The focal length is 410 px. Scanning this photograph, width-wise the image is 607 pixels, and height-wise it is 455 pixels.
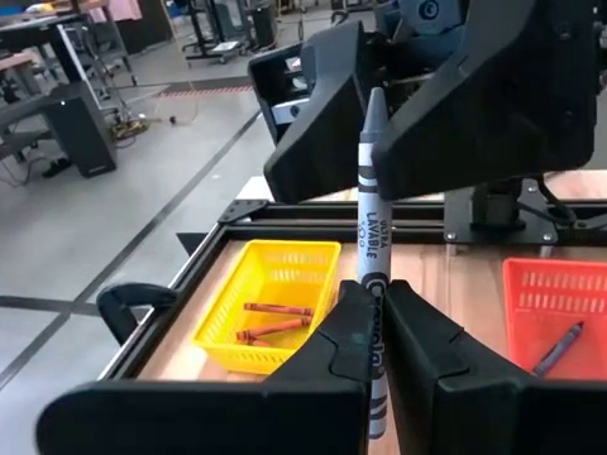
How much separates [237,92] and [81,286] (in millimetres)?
2938

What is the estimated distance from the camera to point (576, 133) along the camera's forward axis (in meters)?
0.112

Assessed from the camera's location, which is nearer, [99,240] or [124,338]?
[124,338]

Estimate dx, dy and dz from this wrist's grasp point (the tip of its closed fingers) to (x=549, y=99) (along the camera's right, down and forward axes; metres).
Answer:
(0.050, -0.056, 0.002)

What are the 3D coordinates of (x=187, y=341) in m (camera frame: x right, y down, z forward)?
(-0.125, 0.125, 0.457)

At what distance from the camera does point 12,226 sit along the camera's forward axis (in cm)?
275.0

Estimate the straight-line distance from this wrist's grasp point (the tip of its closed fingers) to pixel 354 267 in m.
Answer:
0.398

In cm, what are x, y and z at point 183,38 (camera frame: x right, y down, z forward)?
(-159.2, -254.3, 566.3)

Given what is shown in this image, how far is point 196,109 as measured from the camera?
410.9 centimetres

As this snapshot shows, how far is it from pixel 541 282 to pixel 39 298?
7.421 ft

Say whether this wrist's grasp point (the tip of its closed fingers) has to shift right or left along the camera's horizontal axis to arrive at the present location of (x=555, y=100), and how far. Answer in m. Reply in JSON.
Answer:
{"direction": "right", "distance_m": 0.052}

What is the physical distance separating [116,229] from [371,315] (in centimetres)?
262.0

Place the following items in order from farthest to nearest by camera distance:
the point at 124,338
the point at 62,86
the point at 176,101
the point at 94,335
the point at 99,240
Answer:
1. the point at 176,101
2. the point at 62,86
3. the point at 99,240
4. the point at 94,335
5. the point at 124,338

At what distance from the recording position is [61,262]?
2.294 meters

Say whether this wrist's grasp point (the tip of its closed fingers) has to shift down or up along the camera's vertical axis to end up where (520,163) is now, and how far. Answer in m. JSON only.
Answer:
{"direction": "up", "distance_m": 0.038}

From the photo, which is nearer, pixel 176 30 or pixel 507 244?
pixel 507 244

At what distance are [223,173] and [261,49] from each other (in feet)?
10.226

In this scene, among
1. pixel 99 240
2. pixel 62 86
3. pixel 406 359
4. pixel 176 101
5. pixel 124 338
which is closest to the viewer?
pixel 406 359

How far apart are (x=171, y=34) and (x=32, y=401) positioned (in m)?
5.318

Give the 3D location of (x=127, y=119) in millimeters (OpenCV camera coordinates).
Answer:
(-1585, -978, 3855)

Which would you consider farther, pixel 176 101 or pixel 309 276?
pixel 176 101

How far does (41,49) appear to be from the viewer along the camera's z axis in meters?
3.508

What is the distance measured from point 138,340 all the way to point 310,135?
0.405 meters

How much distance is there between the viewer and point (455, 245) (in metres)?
0.480

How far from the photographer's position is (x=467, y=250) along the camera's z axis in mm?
485

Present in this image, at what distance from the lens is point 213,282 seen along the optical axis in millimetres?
530

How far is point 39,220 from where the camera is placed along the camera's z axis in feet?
9.071
